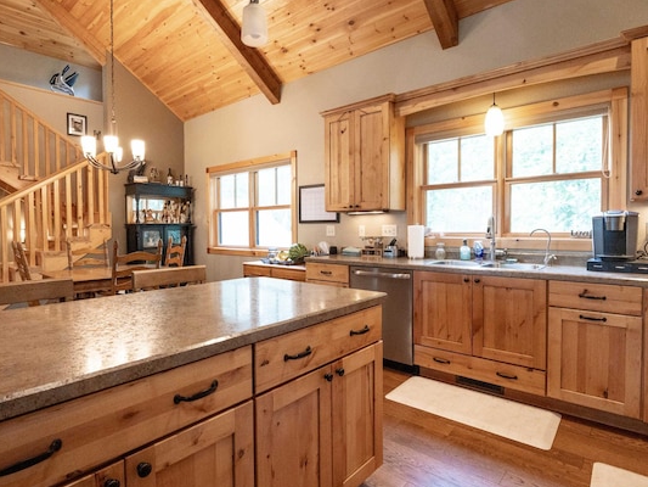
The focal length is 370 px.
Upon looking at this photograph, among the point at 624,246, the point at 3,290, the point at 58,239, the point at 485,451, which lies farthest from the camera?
the point at 58,239

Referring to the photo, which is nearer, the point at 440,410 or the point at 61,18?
the point at 440,410

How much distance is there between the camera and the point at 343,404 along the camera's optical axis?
154 cm

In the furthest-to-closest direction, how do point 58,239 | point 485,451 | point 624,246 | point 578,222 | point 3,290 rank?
1. point 58,239
2. point 578,222
3. point 624,246
4. point 485,451
5. point 3,290

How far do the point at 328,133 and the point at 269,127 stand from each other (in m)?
1.34

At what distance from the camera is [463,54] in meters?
3.35

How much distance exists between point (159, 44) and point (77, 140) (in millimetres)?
2022

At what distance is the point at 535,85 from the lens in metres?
3.14

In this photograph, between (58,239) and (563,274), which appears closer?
(563,274)

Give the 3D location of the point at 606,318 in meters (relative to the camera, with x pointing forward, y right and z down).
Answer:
(2.36, 1.72, 0.46)

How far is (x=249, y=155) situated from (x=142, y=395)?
472 cm

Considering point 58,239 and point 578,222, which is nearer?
point 578,222

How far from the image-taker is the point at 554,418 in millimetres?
2543

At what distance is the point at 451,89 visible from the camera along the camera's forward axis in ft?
11.1

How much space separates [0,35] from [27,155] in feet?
6.72

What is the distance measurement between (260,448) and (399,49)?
3.76 metres

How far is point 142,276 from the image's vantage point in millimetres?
2027

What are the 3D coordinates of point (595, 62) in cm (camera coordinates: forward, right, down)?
(271, 193, -129)

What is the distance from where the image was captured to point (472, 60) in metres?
3.31

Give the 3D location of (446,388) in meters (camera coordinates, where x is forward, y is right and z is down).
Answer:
(2.96, 0.95, 1.13)

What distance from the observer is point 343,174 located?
12.7 feet

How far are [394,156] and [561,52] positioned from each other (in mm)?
1467

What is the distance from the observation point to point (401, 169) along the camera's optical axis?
377 cm
